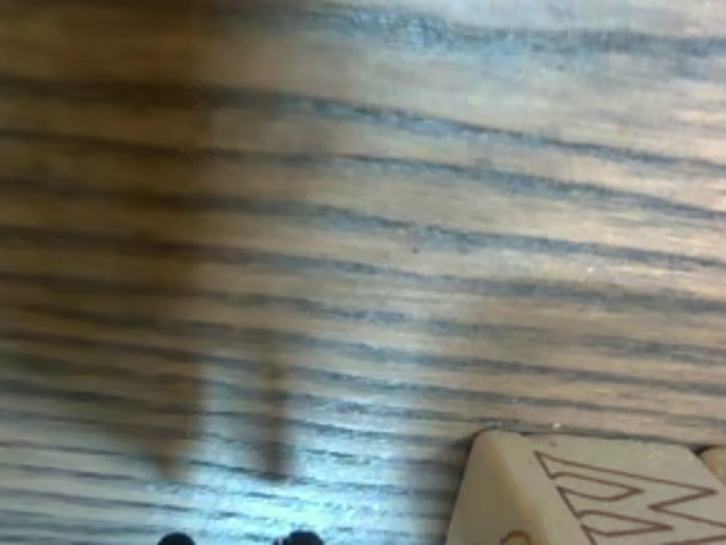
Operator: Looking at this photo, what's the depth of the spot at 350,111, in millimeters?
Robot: About 92 mm.
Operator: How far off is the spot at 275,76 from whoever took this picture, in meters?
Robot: About 0.089 m.
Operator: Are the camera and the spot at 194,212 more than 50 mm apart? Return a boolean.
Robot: True
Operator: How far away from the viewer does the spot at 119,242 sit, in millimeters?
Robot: About 92 mm.
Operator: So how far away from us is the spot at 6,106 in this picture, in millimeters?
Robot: About 85 mm.
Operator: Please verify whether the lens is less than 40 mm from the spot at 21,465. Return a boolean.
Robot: False
